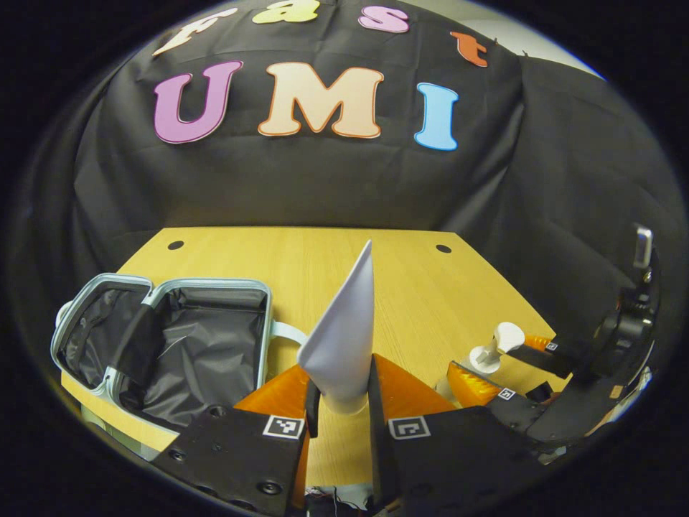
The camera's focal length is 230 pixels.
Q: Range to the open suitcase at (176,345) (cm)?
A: 27.6 cm
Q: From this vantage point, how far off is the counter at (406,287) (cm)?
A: 48.8 cm
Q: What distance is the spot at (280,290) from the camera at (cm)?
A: 44.7 cm
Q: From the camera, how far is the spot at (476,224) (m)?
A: 0.771 m
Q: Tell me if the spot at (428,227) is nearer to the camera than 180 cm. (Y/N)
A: Y
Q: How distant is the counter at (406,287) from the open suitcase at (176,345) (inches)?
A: 18.5 in
